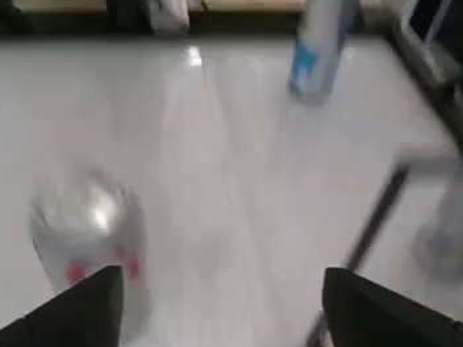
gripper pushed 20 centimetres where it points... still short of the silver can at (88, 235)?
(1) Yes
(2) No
(2) No
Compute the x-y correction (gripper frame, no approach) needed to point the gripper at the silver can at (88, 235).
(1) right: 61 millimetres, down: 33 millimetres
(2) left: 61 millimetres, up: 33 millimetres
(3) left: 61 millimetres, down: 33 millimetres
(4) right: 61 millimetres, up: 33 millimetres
(3) left: 61 millimetres, down: 33 millimetres
